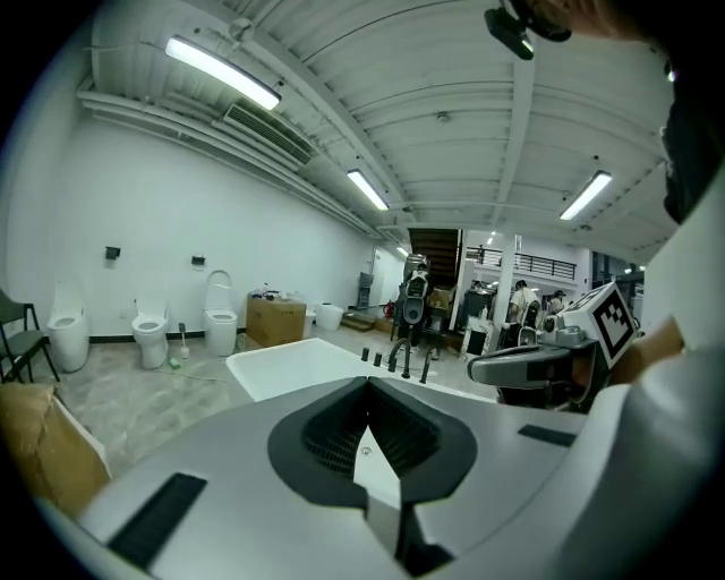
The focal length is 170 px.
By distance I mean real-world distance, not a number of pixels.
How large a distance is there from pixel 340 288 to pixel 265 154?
10.713 ft

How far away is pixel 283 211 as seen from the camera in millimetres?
2737

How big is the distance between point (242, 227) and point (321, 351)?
2319 millimetres

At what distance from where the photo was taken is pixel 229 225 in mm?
2022

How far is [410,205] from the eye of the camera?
3257 millimetres

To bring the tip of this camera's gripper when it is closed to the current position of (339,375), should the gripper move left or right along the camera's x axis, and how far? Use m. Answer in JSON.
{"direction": "left", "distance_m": 0.194}

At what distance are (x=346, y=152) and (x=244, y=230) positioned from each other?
6.301ft

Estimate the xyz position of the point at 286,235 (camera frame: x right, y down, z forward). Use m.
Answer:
(-1.447, -1.055, 2.872)

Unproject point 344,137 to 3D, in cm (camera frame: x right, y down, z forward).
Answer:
(-26.9, -202.2, 177.2)

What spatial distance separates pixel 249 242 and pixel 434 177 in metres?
3.081

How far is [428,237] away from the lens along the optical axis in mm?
4289

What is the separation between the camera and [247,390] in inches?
22.48

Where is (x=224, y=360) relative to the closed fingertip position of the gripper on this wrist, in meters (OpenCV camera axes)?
(-1.631, 0.732, 1.467)

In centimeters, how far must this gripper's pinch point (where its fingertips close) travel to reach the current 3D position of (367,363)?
105.3

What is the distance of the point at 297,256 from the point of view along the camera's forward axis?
316.6cm

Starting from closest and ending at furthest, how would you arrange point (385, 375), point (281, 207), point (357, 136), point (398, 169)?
1. point (385, 375)
2. point (357, 136)
3. point (398, 169)
4. point (281, 207)

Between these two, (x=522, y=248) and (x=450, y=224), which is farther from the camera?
(x=522, y=248)

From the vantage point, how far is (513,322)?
6.936 ft

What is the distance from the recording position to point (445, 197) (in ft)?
9.162

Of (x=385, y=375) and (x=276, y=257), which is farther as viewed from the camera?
(x=276, y=257)

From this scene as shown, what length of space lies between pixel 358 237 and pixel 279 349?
4218 millimetres

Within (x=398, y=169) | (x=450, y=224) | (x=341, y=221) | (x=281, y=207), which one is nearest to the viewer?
(x=398, y=169)

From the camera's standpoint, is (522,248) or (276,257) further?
(522,248)

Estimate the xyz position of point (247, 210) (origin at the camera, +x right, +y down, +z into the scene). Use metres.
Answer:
(-1.822, -1.281, 2.194)

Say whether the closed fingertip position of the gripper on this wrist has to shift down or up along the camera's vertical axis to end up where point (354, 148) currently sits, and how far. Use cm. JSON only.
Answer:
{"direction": "up", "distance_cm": 207.4}

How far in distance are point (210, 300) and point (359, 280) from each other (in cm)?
375.1

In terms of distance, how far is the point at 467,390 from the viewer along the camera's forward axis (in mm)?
1834
